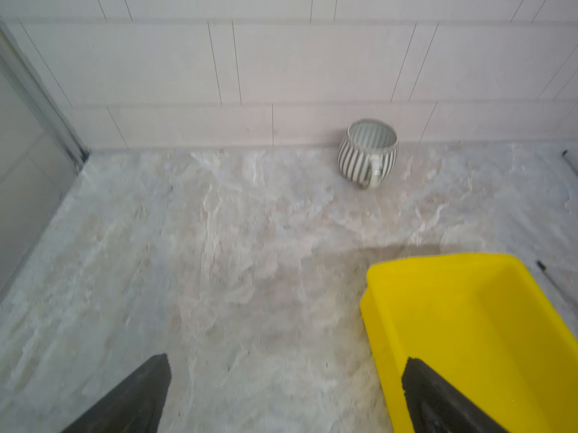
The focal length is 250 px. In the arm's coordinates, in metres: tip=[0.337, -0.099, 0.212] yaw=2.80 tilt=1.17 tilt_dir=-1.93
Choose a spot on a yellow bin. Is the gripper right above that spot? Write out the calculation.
Yellow bin: at (461, 313)
Where the gripper would land: (284, 408)
Offset right in the image ≈ 0.216 m
Offset up in the image ≈ 0.088 m
Image right, in the arm's axes = (cos(yaw), sin(yaw)) = (cos(2.80), sin(2.80)) = (-0.942, 0.335)
Image up, in the arm's axes = (-sin(yaw), cos(yaw)) = (-0.335, -0.942)
Move = offset right · image right + offset up · image up = 0.216 · (-0.942, 0.335) + 0.088 · (-0.335, -0.942) = (-0.233, -0.011) m
Target = tip + move = (0.337, -0.099) + (-0.233, -0.011) = (0.104, -0.110) m
Distance to move = √((-0.233)² + (-0.011)²) = 0.233 m
Lined up (within 0.02 m)? 0.233 ≥ 0.02, so no
